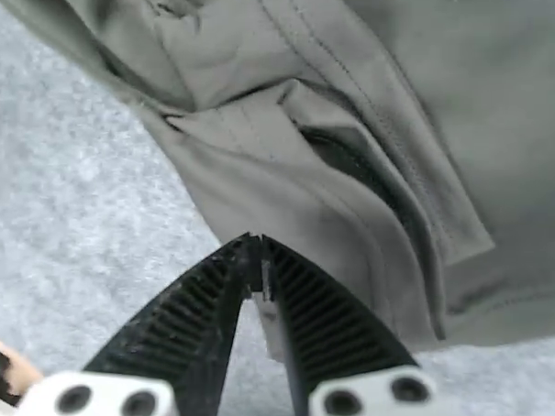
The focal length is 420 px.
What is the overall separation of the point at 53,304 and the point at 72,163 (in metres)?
0.089

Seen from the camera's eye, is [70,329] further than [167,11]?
Yes

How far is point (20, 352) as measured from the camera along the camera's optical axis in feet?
0.790

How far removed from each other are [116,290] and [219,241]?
67 mm

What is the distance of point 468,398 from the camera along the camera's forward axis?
217mm

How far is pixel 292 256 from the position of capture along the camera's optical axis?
0.123 meters

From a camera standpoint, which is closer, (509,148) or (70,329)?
(509,148)

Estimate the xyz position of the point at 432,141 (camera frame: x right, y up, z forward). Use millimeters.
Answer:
(51, 22, 139)

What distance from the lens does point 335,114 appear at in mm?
136

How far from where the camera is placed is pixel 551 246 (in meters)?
0.157

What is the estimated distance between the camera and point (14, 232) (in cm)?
19.1

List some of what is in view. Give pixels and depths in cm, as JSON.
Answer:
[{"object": "olive shirt", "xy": [368, 108], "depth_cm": 13.5}]

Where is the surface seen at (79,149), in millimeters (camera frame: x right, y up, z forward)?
(-78, 23, 164)

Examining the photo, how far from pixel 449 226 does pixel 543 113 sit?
48 millimetres

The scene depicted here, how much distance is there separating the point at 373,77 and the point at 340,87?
0.035 feet

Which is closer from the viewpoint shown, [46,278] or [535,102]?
[535,102]

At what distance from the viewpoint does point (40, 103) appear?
0.155 m

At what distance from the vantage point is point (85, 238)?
0.188m
